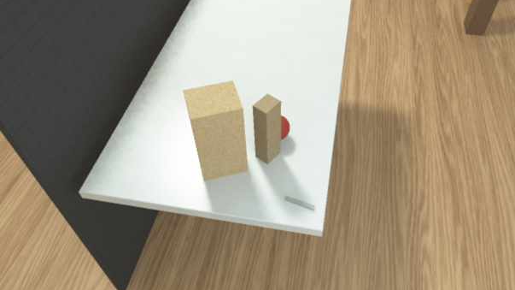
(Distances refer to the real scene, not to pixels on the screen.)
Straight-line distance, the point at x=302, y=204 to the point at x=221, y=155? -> 22.6 cm
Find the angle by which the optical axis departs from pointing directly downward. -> 41 deg
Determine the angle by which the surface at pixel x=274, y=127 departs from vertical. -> 0 deg
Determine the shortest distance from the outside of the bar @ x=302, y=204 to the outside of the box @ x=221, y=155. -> 12.5 cm
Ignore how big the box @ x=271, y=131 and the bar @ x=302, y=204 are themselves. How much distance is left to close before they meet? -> 11.0 cm
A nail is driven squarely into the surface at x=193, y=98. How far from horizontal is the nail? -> 90 deg
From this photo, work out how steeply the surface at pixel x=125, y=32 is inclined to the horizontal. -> 90 deg
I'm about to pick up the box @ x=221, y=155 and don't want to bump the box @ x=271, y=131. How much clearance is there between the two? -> 2.9 cm
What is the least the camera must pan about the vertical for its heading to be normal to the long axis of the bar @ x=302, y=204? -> 25 deg
